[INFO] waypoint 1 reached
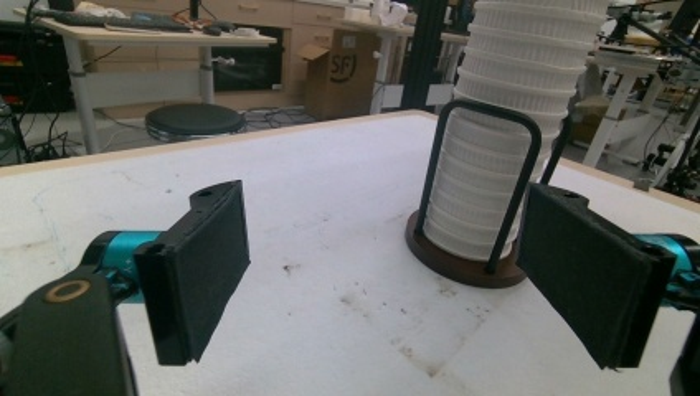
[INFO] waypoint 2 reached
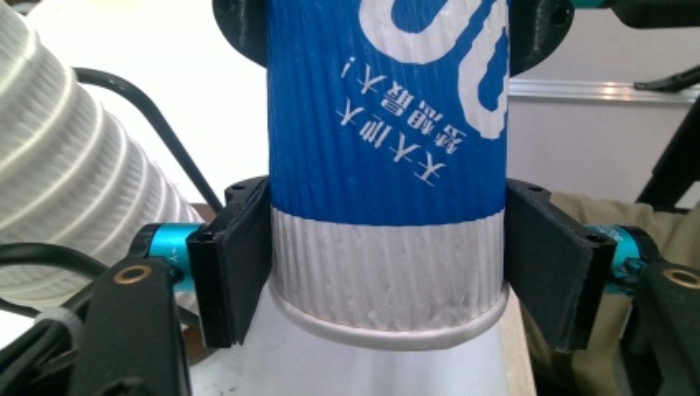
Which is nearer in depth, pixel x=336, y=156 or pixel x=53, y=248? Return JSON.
{"value": "pixel x=336, y=156"}
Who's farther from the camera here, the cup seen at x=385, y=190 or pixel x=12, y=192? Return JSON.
{"value": "pixel x=12, y=192"}
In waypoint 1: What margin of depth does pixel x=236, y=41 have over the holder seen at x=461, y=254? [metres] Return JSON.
{"value_m": 1.19}
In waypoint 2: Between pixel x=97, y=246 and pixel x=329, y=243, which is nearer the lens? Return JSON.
{"value": "pixel x=329, y=243"}
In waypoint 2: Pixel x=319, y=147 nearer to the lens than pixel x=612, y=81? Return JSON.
{"value": true}
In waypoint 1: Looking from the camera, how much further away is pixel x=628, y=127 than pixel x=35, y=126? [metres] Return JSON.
{"value_m": 0.62}
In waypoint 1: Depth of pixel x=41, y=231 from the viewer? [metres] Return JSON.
{"value_m": 0.26}
